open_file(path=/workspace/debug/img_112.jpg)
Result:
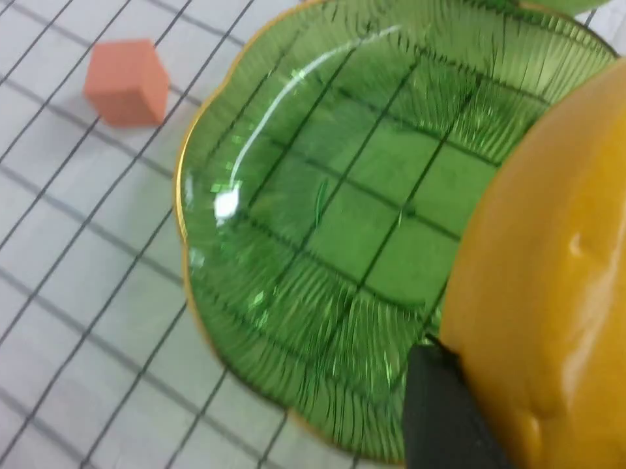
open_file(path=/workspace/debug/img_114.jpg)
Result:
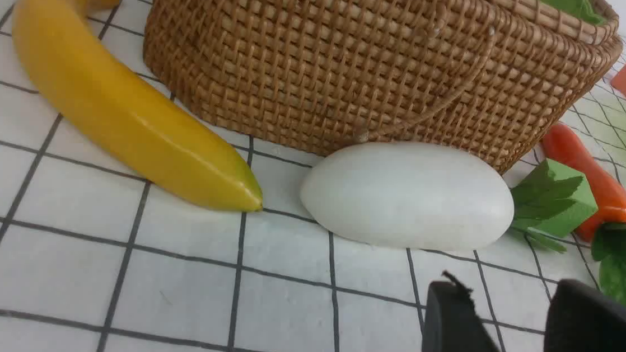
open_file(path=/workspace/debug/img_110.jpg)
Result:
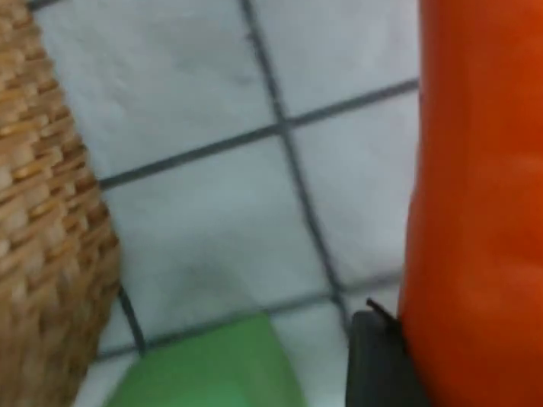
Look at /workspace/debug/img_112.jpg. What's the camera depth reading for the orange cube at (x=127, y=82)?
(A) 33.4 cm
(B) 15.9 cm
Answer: A
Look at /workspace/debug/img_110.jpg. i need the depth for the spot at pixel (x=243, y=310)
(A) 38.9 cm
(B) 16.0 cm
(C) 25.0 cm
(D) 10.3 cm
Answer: B
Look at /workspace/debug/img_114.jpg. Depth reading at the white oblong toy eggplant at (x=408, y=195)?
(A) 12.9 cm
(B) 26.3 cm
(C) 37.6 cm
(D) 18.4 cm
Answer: B
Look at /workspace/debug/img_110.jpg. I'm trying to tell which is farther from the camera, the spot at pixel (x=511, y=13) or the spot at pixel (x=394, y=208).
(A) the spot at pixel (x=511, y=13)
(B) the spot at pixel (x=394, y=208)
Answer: B
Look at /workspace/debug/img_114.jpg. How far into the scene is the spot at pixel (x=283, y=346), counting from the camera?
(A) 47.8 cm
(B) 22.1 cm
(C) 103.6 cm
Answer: B
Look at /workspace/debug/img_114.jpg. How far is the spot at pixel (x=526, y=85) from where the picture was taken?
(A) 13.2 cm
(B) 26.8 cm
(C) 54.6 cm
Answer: B
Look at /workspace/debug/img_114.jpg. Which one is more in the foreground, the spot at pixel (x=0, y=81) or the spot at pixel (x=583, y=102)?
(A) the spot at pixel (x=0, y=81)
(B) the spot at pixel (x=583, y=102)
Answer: A
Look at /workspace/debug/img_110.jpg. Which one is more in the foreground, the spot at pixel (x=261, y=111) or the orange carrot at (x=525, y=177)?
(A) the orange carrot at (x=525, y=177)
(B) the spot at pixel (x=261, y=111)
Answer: A
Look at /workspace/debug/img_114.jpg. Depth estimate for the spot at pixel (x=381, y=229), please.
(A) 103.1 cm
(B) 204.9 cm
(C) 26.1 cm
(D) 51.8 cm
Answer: C
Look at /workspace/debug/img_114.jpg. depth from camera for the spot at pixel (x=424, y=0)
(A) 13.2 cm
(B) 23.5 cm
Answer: B
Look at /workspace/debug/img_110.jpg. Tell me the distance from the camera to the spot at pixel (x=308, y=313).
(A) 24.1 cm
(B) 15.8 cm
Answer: B
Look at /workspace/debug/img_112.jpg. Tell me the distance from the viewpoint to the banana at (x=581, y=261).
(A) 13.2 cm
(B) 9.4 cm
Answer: B
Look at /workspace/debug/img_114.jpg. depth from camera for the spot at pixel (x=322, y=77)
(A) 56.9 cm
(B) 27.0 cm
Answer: B
